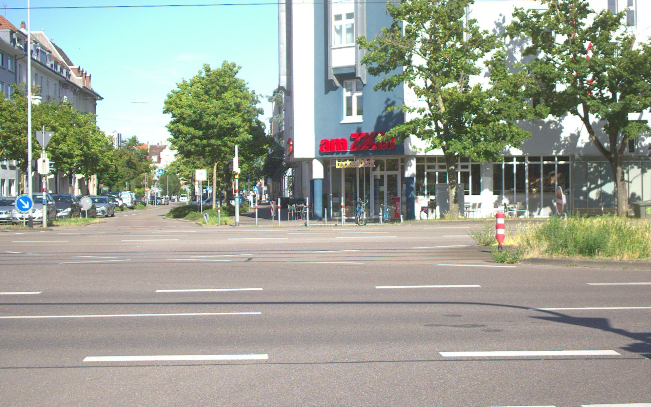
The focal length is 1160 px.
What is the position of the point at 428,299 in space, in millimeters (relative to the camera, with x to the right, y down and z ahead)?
(1314, 1245, 14544)

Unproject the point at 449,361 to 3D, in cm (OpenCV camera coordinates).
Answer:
(106, 135, 969)

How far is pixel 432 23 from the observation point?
44175mm

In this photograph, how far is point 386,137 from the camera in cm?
5380

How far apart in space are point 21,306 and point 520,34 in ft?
133

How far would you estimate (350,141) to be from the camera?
2164 inches

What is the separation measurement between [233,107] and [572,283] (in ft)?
176

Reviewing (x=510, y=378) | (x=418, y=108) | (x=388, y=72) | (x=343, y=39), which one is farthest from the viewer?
(x=343, y=39)

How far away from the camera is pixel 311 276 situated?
59.7 ft

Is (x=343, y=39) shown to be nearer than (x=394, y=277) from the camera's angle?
No

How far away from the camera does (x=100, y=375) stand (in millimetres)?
9048

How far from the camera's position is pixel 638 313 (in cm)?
1288

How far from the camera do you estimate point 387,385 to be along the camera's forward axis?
8.69m

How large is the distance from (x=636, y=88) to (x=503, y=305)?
38.5 m

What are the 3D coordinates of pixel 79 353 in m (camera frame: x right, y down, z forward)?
(-2.15, 1.35, 10.23)

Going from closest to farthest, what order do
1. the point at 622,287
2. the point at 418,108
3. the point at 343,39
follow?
the point at 622,287, the point at 418,108, the point at 343,39

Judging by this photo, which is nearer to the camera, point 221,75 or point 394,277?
point 394,277

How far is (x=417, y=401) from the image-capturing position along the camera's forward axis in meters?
8.00

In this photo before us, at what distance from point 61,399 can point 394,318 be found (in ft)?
16.9

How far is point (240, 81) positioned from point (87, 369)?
61.3 m

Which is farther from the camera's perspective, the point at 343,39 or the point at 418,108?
the point at 343,39

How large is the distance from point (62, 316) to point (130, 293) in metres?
2.66

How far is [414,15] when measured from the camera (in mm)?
44496
